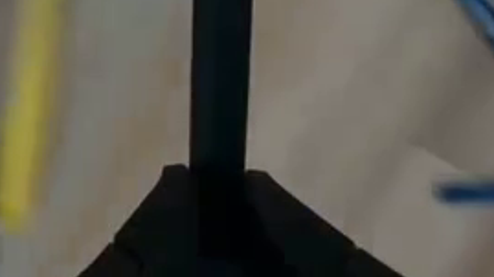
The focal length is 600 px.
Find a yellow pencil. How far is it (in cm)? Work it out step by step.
Position in the image: (17, 175)
Edge pixels: (13, 61), (58, 68)
Size in the image = √((58 - 13)² + (68 - 61)²) = 46 px
Actual size ≈ 1.9 cm
Depth = focal length × actual size / size in the image = 600 × 1.9 / 46 = 24.8 cm
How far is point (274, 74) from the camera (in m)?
0.25
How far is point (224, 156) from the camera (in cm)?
9.9
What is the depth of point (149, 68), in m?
0.25
